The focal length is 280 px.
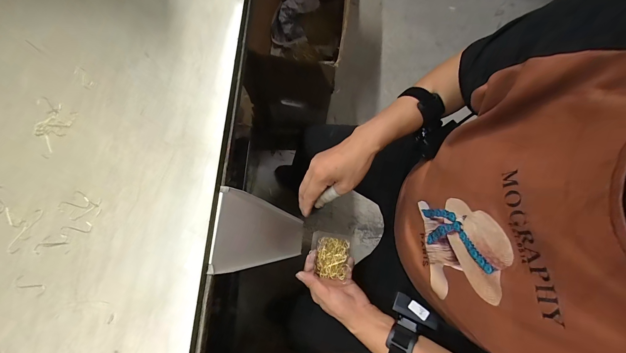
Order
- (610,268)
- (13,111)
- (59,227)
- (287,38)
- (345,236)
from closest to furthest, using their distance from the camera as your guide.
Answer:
1. (610,268)
2. (59,227)
3. (13,111)
4. (345,236)
5. (287,38)

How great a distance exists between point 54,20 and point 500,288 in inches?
29.04

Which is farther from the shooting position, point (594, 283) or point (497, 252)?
point (497, 252)

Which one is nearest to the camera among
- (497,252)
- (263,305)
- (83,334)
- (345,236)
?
(497,252)

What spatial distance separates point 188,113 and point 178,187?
0.365 feet

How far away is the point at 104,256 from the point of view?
1.188 ft

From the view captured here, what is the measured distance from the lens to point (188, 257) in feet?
1.194

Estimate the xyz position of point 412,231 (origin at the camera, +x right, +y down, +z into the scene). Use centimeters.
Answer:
(14.8, 8.2, 41.3)

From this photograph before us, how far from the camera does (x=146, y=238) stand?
37.1cm

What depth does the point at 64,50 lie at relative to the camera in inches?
17.52

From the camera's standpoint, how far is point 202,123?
408 mm

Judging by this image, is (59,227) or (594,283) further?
(59,227)

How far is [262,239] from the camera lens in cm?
43.8

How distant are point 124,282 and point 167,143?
191 mm

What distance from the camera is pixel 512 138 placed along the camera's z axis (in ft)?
0.849

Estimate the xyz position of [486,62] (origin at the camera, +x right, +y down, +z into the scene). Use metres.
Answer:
(0.231, -0.151, 0.369)

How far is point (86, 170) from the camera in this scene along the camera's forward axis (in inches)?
15.51

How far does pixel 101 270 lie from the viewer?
0.357 m

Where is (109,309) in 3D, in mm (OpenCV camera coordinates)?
(-254, 166, 346)

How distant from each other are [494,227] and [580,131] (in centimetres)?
10.5

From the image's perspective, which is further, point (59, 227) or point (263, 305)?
point (263, 305)

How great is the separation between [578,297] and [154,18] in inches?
24.80

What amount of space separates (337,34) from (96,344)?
1392mm
